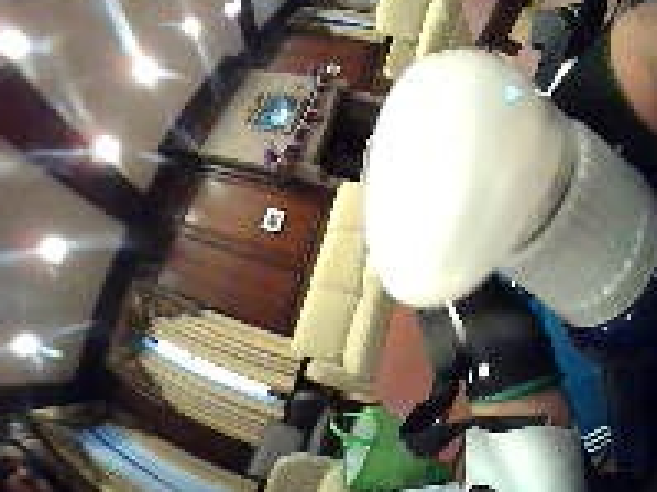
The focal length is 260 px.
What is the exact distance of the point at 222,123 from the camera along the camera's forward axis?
3.995 m

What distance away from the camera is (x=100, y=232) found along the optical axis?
3.008m

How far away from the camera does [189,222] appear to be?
3.849 m

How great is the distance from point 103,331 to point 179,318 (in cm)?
154.4

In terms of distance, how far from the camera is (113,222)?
3209 mm

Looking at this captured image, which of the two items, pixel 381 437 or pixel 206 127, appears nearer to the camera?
pixel 381 437

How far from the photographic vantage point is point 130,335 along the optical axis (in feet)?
10.588

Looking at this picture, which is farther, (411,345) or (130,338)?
(130,338)

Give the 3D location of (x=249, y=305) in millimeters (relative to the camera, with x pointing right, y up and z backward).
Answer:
(-1125, -871, -3541)

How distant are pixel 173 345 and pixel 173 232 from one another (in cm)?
181.6

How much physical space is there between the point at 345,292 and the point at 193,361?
2716 mm

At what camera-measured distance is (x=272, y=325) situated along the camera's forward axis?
3.455 metres

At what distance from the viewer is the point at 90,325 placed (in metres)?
3.088

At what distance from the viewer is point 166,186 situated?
13.142 ft

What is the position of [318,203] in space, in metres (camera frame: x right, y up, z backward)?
(-0.149, 0.678, -3.985)

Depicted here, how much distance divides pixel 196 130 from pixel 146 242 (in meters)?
2.195

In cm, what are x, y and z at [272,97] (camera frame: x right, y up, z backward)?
(-98.7, 268.3, -407.1)

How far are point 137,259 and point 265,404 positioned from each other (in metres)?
3.107

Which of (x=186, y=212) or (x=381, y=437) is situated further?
(x=186, y=212)

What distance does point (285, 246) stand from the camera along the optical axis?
380.2 centimetres

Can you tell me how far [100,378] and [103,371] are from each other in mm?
140
